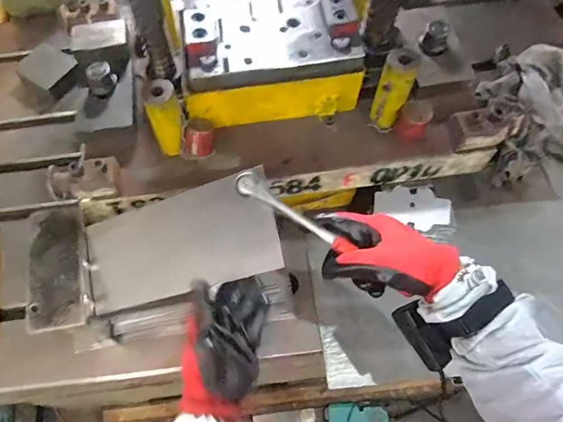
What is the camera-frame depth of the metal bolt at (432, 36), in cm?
56.4
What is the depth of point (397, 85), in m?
0.497
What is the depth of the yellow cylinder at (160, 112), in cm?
51.5
